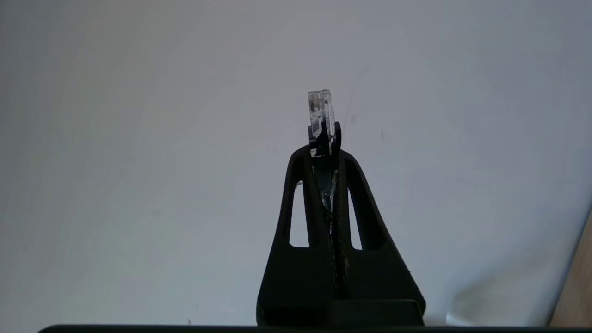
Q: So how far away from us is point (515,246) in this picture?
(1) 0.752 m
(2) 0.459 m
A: (2)
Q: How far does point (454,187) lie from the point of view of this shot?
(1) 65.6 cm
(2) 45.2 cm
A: (2)
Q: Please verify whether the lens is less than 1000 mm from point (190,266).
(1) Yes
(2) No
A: (1)
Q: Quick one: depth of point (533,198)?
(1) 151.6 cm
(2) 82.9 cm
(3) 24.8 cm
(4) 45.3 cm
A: (4)
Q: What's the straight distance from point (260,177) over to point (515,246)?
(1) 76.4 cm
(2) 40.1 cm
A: (2)
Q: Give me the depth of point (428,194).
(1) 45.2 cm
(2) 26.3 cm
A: (1)
